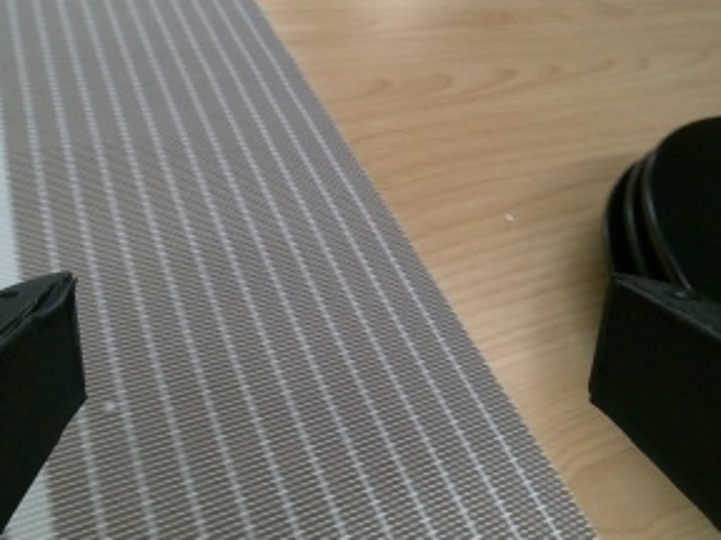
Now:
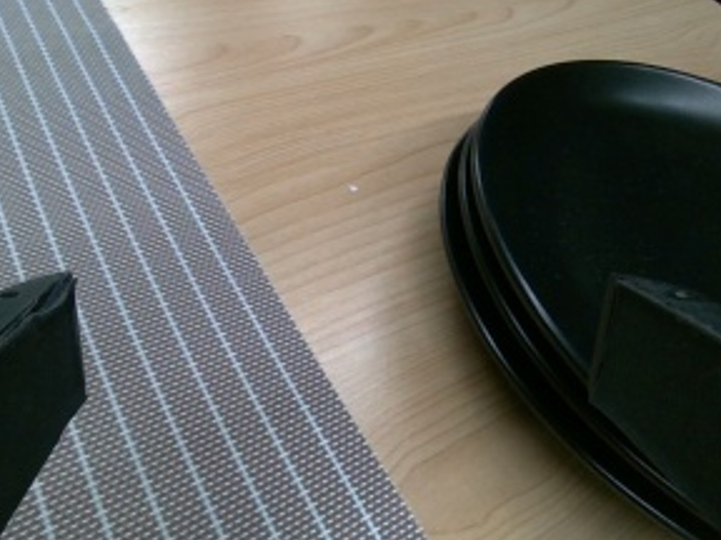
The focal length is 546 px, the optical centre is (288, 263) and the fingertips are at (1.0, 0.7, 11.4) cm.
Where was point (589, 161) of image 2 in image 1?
out of view
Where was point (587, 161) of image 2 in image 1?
out of view
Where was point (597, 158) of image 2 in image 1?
out of view
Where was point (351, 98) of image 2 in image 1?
[502, 135]
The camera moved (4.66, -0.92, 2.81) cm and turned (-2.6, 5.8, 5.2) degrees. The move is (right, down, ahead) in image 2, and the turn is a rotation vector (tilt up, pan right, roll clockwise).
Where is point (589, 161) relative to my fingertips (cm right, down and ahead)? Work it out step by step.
In image 1: out of view, so can't triangulate
Estimated depth ≈ 22.2 cm
Right of the camera ≈ 12.4 cm
Down from the camera ≈ -4.2 cm
Offset = (right, down, depth) - fingertips = (12.4, -4.2, 22.2) - (1.0, 0.7, 11.4) = (11.4, -4.9, 10.8) cm
Would the fingertips close on that exact spot? no
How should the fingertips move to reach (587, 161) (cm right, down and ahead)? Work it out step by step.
In image 1: out of view, so can't triangulate
Estimated depth ≈ 22.2 cm
Right of the camera ≈ 12.3 cm
Down from the camera ≈ -4.2 cm
Offset = (right, down, depth) - fingertips = (12.3, -4.2, 22.2) - (1.0, 0.7, 11.4) = (11.3, -4.9, 10.8) cm
Would the fingertips close on that exact spot? no
